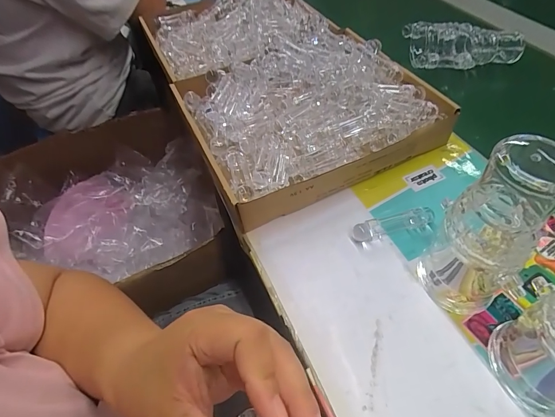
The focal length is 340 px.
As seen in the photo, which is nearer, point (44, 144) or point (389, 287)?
point (389, 287)

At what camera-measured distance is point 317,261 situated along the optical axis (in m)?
0.388

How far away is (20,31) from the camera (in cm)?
68.4

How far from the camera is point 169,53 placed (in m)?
0.614

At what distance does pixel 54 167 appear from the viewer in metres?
0.775

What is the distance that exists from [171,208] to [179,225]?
4.1 cm

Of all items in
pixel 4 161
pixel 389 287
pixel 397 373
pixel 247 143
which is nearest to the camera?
pixel 397 373

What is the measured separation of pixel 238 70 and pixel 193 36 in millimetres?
208

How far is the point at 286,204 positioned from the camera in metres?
0.404

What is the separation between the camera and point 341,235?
1.311ft

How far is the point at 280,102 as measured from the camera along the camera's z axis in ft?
1.620

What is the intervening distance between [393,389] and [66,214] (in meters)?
0.737

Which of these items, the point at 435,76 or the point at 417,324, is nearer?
the point at 417,324

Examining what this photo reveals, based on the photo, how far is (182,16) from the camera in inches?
27.05

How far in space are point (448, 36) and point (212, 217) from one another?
0.521m

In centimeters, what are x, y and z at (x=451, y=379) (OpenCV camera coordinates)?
(15.5, 15.1, 30.3)

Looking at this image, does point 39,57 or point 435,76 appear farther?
point 39,57

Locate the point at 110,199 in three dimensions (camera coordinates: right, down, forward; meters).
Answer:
(-0.384, -0.022, 0.812)

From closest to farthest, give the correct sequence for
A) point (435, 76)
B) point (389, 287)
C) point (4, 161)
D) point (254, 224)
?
1. point (389, 287)
2. point (254, 224)
3. point (435, 76)
4. point (4, 161)

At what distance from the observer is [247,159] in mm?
458

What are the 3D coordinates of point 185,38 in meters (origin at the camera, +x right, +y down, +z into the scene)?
(-0.171, -0.318, 0.644)

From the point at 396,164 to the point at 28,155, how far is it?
2.368 feet

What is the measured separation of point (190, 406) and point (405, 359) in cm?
21.9
